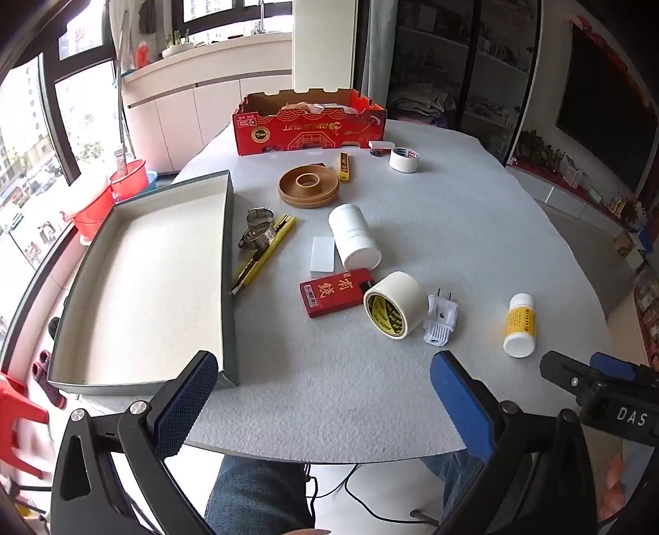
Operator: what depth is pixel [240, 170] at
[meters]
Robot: 0.421 m.
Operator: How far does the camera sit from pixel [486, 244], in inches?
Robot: 13.0 in.
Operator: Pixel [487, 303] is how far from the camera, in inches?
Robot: 9.9 in.
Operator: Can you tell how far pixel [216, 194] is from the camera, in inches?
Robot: 14.1 in.
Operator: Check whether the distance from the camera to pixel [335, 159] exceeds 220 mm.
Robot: Yes.
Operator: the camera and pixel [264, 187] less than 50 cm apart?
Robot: Yes.
